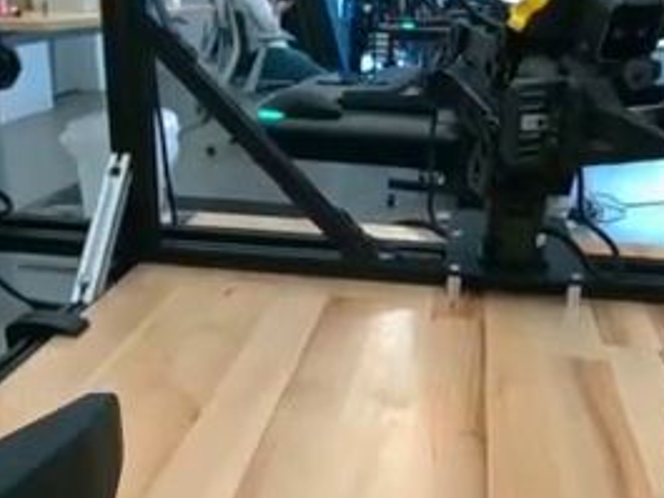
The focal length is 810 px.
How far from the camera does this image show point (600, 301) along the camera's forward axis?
73.3cm

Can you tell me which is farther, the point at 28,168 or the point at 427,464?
the point at 28,168

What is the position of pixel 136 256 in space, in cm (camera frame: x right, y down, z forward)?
(-19.2, 0.8, 80.0)

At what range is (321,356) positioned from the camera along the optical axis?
613 mm

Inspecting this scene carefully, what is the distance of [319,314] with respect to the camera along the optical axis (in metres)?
0.693

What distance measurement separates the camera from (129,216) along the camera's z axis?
2.587 ft

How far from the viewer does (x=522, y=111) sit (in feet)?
1.806

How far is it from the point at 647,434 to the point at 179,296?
0.404m

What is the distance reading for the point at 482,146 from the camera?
2.431 feet

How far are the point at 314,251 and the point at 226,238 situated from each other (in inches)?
3.85

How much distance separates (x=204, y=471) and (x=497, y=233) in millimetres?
389

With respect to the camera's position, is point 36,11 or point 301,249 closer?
point 301,249

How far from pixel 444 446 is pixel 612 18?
30.7cm

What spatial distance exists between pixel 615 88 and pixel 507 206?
190 millimetres

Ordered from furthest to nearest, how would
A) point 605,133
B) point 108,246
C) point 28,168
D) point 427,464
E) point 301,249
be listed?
point 28,168 > point 301,249 > point 108,246 > point 605,133 > point 427,464

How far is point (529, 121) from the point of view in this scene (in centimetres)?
55.5

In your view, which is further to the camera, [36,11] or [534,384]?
[36,11]

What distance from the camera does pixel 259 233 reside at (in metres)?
0.840

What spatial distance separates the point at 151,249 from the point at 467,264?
12.15 inches

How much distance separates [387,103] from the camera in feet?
4.215

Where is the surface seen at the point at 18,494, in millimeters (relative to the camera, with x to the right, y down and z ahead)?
(-31, 24, 78)

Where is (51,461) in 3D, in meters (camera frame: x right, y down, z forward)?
(-0.030, 0.023, 0.085)

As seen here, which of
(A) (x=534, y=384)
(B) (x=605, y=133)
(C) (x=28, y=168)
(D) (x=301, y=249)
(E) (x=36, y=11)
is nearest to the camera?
(B) (x=605, y=133)
